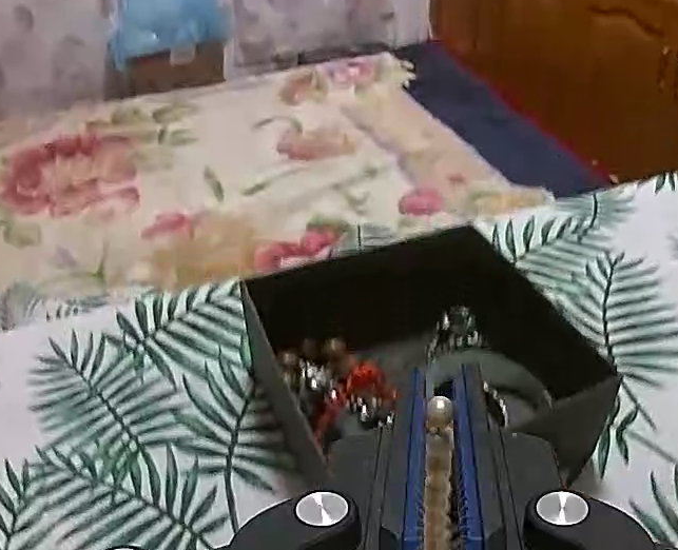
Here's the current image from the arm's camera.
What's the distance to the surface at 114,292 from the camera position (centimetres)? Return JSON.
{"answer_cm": 81.8}

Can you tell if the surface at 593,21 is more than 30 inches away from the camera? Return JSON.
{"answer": true}

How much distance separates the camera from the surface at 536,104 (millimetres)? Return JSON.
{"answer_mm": 1891}

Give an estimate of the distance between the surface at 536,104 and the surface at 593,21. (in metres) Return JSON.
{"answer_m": 0.375}

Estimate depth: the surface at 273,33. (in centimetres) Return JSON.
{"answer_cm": 208.3}

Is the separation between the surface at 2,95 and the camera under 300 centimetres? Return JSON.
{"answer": true}

